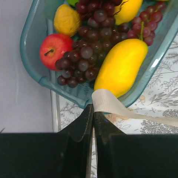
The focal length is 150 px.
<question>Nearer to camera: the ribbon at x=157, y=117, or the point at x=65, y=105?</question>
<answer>Closer: the ribbon at x=157, y=117</answer>
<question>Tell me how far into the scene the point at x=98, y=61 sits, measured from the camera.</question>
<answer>10.5 in.</answer>
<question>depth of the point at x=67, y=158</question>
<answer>Approximately 1.3 in.</answer>
